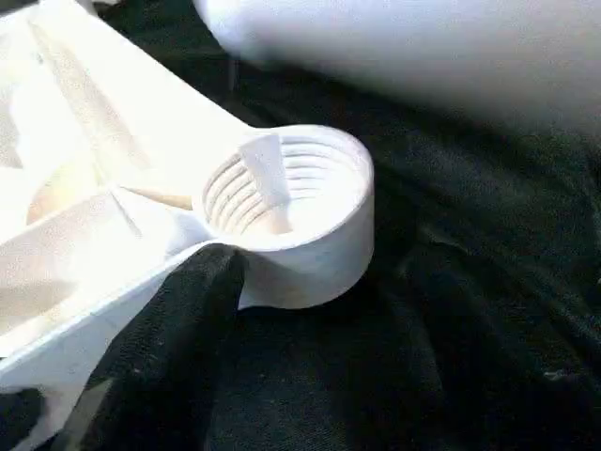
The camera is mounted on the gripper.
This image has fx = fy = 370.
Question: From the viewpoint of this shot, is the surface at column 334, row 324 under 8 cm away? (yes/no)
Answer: no

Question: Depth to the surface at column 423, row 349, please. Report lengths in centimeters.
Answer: approximately 14.0 cm

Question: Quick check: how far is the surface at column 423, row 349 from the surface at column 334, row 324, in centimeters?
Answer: approximately 3.5 cm

